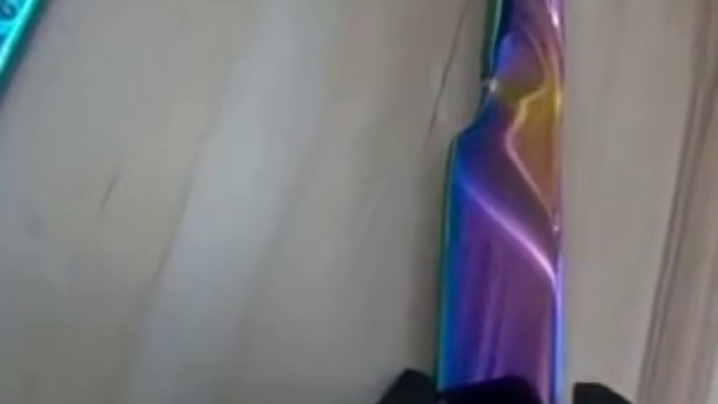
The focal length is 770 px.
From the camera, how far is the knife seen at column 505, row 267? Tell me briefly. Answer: The camera is 4.1 inches from the knife seen at column 505, row 267.
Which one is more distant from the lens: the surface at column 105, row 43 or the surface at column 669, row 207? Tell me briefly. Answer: The surface at column 669, row 207.
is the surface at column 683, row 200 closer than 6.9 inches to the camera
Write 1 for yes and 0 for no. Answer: 1
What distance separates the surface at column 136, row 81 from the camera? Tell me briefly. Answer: Roughly 4.1 inches.
